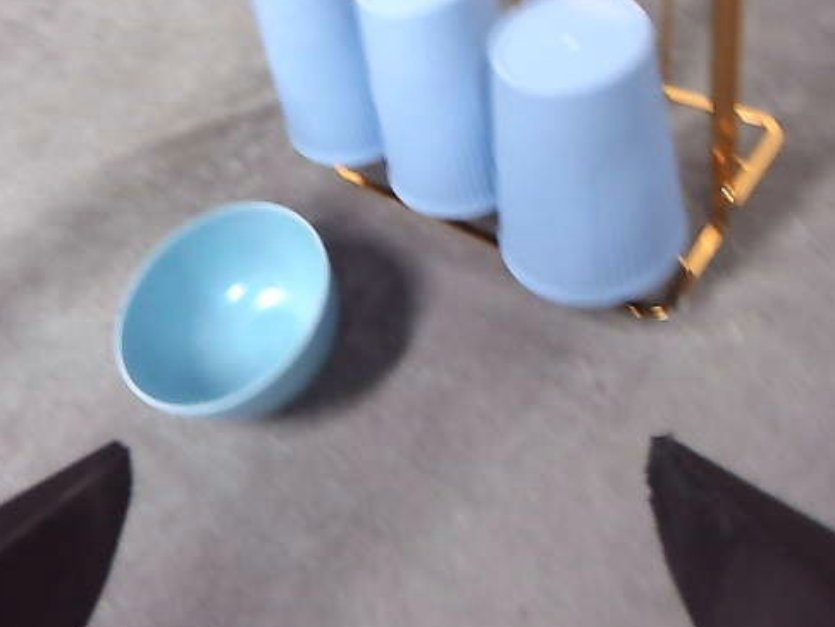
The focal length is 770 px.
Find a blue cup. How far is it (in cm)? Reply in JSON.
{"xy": [591, 204], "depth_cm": 29.3}
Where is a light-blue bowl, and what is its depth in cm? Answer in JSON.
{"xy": [228, 316], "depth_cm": 43.8}
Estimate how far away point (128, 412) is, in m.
0.446
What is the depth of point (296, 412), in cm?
40.7
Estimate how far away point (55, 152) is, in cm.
61.0
